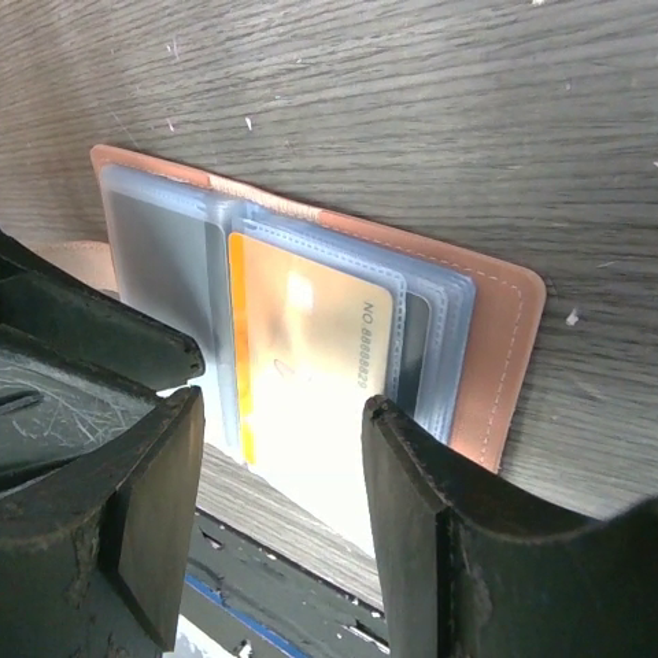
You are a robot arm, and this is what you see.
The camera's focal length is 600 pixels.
Query: In the left-right direction, how far is the gold card from the fingers in cm? Count right as positive.
Result: 0.9
Query: Robot self-check: advance 4 centimeters in gripper direction; still short of the gold card? Answer yes or no.
Result: no
